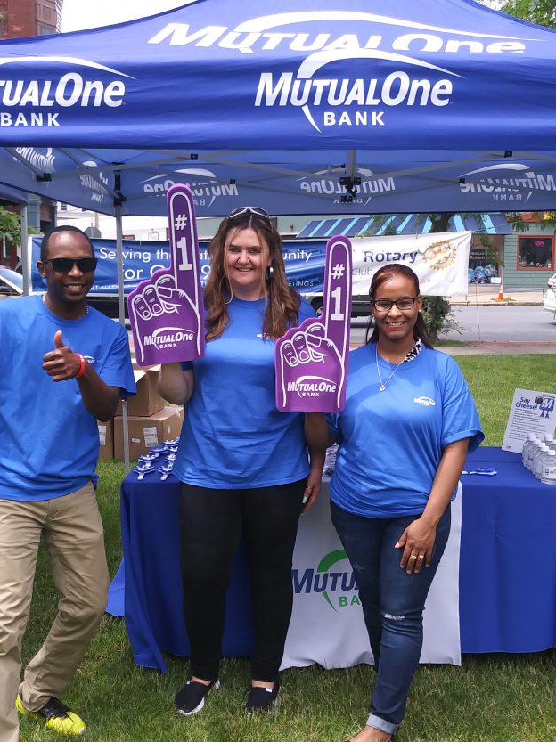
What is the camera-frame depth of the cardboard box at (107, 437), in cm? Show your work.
Edges: (106, 422), (106, 460)
Actual size across the line of sight: about 31.6 cm
Size in pixels = 460 - 422 = 38 px
Focal length: about 750 px
Distance = focal length * actual size / size in pixels = 750 * 31.6 / 38 = 623.7 cm
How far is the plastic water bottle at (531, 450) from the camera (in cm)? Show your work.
Edges: (535, 433), (529, 470)
Actual size across the line of sight: about 17.2 cm
Size in pixels = sqrt((535 - 529)^2 + (470 - 433)^2) = 37 px
Distance = focal length * actual size / size in pixels = 750 * 17.2 / 37 = 348.6 cm
